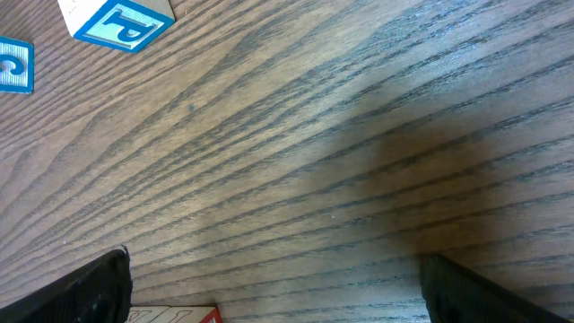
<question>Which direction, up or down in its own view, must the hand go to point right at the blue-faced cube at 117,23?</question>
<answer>up</answer>
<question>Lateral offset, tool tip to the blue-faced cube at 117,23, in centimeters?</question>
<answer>6.7 centimetres left</answer>
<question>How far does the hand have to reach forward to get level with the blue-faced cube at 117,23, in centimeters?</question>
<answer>5.5 centimetres</answer>
